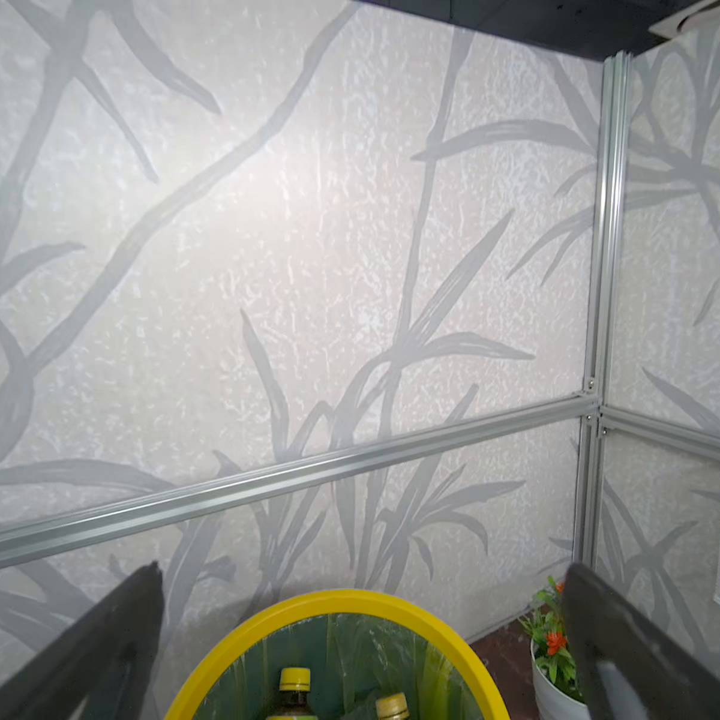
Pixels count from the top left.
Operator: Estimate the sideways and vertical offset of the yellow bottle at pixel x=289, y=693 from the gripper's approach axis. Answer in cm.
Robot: Move 6.7 centimetres to the left and 35.7 centimetres down.
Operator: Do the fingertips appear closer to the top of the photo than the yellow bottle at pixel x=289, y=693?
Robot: Yes.
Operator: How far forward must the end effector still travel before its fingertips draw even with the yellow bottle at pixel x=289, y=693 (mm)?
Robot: Roughly 152 millimetres ahead of the tips.
